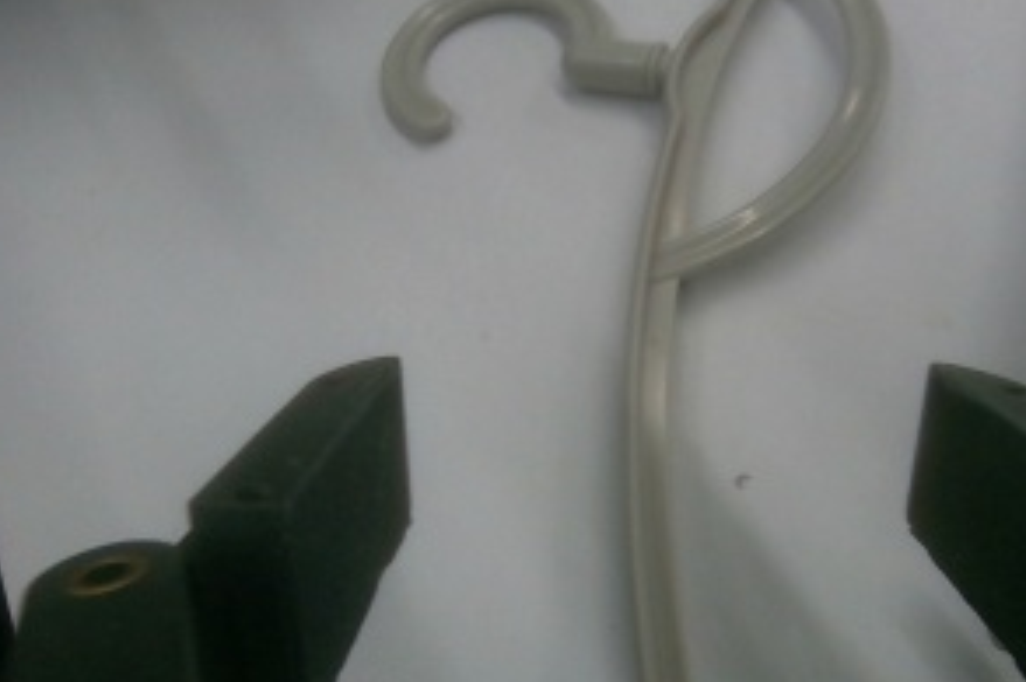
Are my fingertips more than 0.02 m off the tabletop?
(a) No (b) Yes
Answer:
(b) Yes
